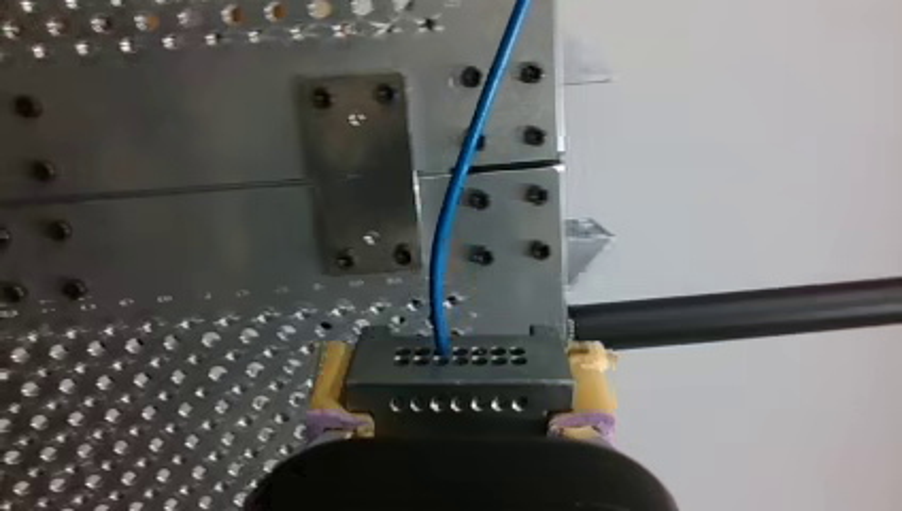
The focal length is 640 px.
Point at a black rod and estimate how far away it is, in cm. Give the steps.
Position in the image: (709, 318)
Edge pixels: (735, 292), (739, 336)
Apparent size = sqrt((739 - 735)^2 + (336 - 292)^2) = 44 px
True size: about 2.7 cm
Depth = focal length * true size / apparent size = 640 * 2.7 / 44 = 39.3 cm
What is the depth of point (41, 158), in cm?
31.3
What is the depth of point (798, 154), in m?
0.38
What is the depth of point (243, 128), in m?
0.32
